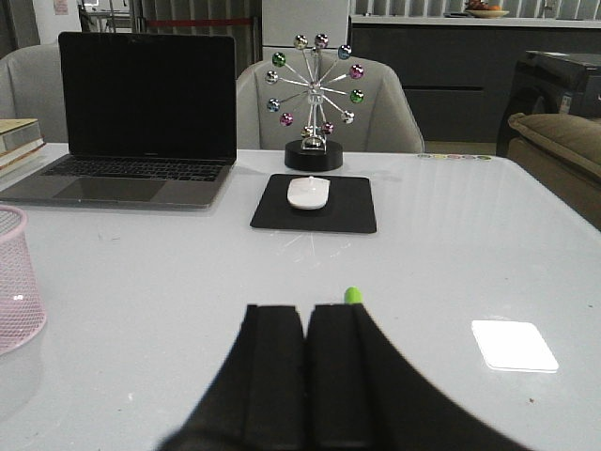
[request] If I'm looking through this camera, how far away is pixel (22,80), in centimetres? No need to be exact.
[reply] About 109 centimetres.
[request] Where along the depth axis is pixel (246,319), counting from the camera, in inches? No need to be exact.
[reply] 4 inches from the camera.
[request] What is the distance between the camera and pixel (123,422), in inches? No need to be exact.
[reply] The depth is 13 inches.
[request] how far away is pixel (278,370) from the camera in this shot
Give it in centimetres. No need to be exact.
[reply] The camera is 9 centimetres from pixel (278,370).
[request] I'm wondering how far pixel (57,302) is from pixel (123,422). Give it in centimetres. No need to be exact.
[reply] Estimated: 19 centimetres.
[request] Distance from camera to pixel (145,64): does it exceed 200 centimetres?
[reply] No.
